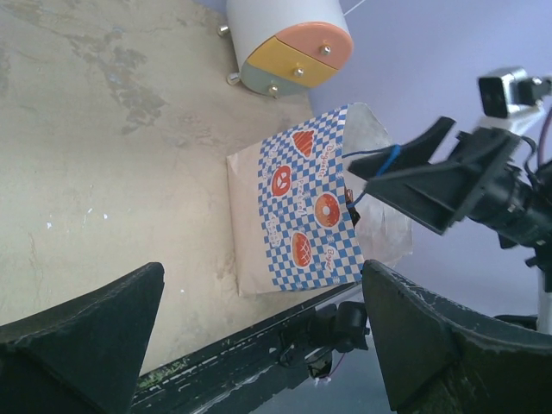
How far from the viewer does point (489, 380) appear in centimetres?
6.1

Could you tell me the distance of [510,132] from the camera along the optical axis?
0.273 m

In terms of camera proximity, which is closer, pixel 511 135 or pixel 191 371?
pixel 511 135

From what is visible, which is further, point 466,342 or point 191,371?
point 191,371

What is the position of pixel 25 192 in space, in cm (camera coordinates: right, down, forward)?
(-32.4, -2.2, 42.1)

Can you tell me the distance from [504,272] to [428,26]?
605 mm

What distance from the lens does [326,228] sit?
470 mm

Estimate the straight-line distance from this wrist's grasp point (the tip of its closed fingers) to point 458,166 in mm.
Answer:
217

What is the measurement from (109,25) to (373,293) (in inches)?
25.59

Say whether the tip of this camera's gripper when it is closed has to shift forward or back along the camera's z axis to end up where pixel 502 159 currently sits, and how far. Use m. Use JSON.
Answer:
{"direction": "forward", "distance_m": 0.124}

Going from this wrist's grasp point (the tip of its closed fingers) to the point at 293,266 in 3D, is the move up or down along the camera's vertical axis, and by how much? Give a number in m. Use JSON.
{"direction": "down", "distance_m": 0.064}

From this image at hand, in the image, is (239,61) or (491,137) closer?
(491,137)

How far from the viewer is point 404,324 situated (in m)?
0.100

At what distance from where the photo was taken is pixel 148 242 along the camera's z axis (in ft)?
1.710

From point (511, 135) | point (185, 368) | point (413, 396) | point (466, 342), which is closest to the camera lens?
point (466, 342)

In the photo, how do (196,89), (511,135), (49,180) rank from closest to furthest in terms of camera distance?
(511,135)
(49,180)
(196,89)

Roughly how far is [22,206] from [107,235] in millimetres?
106

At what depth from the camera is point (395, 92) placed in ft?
2.849

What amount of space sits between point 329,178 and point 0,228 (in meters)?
0.412

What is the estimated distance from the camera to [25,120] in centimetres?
44.1

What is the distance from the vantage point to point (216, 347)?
21.99 inches

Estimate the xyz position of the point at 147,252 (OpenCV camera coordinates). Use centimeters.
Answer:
(-20.4, 6.5, 51.6)

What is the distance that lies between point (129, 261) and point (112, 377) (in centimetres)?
42.9

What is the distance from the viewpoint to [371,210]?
59.6 centimetres

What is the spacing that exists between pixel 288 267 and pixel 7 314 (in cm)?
35.9

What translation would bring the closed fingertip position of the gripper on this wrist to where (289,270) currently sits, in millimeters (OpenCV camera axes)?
(23, 70, 383)

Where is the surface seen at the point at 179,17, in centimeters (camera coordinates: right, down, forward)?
(-20.9, -40.0, 69.2)
